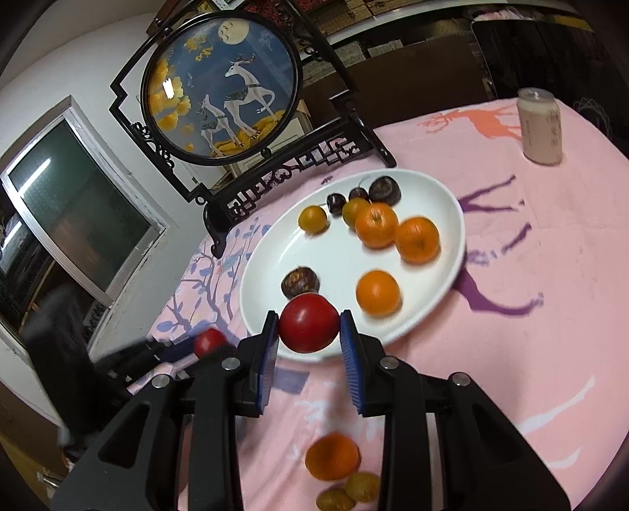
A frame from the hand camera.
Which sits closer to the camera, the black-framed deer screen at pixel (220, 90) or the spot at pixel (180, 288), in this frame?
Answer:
The black-framed deer screen at pixel (220, 90), it seems.
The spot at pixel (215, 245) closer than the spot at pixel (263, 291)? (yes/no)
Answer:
No
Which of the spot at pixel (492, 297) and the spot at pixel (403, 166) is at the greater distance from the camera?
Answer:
Probably the spot at pixel (403, 166).
